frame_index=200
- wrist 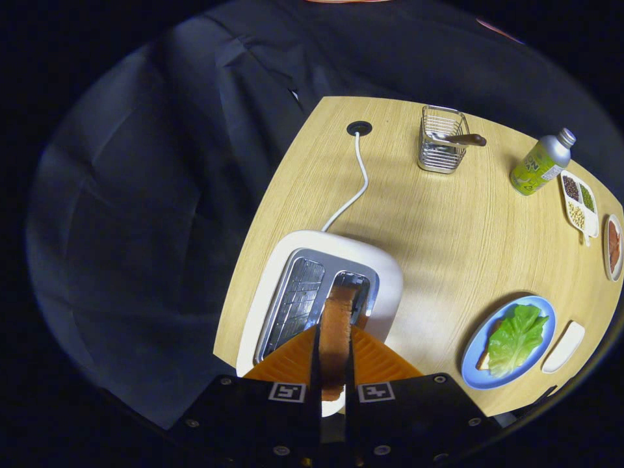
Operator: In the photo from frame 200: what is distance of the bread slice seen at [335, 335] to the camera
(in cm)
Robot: Seen from the camera, the bread slice seen at [335, 335] lies at a depth of 10.5 cm.
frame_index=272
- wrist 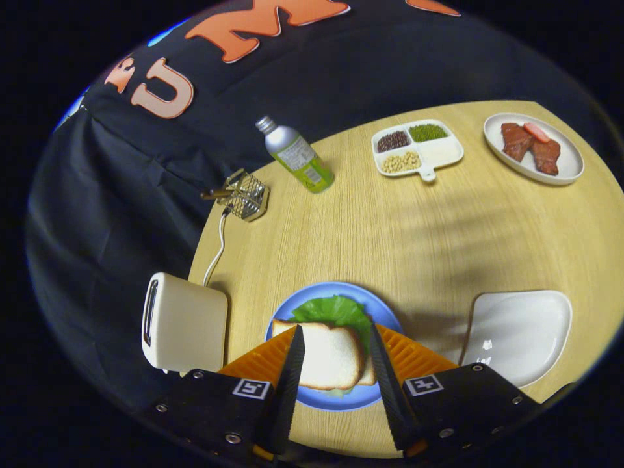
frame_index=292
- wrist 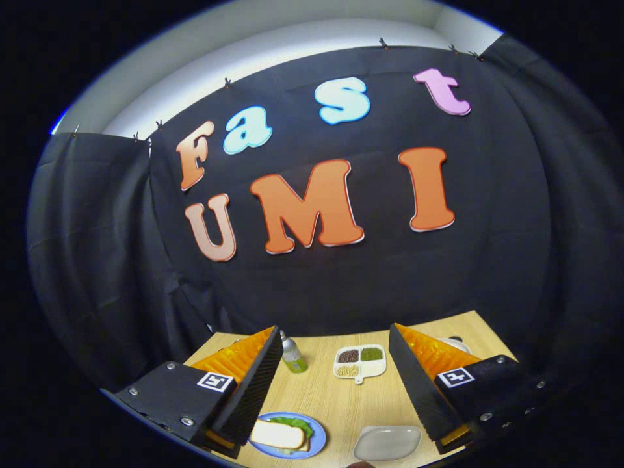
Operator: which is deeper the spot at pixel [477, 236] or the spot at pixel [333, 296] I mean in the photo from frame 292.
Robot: Of the spot at pixel [477, 236] and the spot at pixel [333, 296], the more distant from the viewpoint is the spot at pixel [333, 296].
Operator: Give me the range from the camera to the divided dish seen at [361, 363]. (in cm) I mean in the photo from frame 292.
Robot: The divided dish seen at [361, 363] appears at a camera distance of 50.9 cm.
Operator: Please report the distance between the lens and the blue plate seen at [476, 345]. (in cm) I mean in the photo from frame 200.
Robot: Measured from the camera, the blue plate seen at [476, 345] is 21.4 cm away.
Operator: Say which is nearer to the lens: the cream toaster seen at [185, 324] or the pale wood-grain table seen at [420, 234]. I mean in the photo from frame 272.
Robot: Of the cream toaster seen at [185, 324] and the pale wood-grain table seen at [420, 234], the one in front from the camera's view is the pale wood-grain table.
